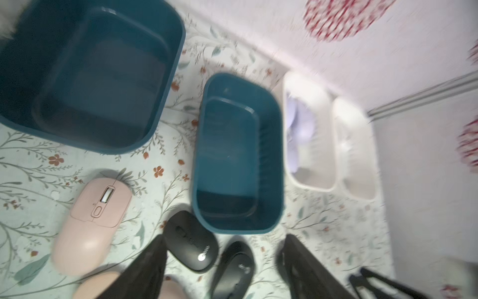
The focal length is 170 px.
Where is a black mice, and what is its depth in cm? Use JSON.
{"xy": [191, 241], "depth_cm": 24.6}
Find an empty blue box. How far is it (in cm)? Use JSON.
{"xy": [274, 155], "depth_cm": 32.5}
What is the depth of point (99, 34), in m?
0.279
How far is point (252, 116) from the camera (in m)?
0.379
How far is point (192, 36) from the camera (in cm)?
35.8
